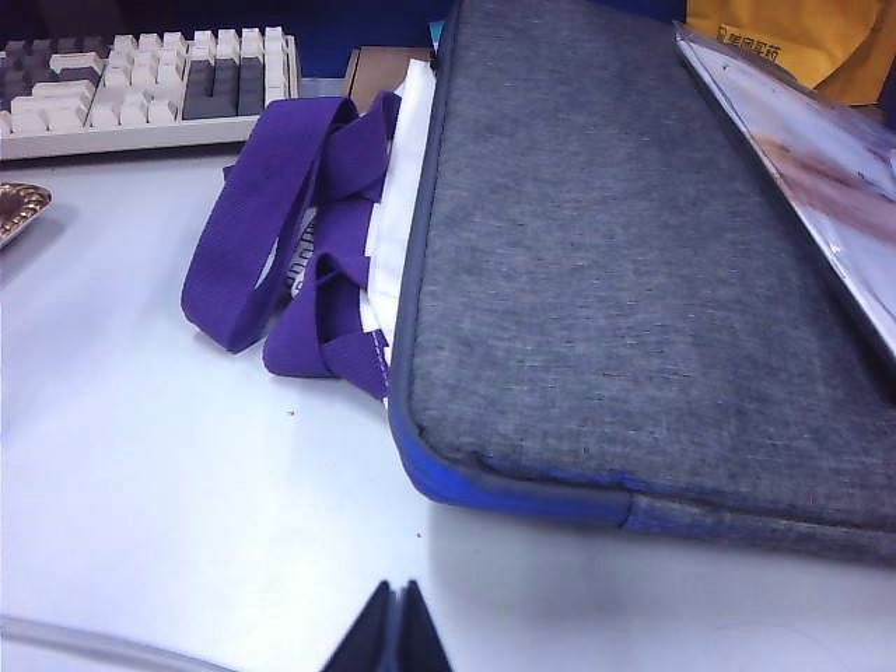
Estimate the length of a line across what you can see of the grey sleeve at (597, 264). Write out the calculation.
True size ≈ 17.1 cm
Edges: (412, 239), (852, 300)
Size in pixels = √((852 − 412)² + (300 − 239)²) = 444 px
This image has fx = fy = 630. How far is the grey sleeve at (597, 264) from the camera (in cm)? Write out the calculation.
Distance = focal length × true size / size in pixels = 630 × 17.1 / 444 = 24.3 cm
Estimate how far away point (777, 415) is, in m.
0.215
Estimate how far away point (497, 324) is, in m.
0.234
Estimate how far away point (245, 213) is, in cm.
31.0
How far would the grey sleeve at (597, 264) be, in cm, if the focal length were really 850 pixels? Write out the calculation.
Distance = focal length × true size / size in pixels = 850 × 17.1 / 444 = 32.7 cm
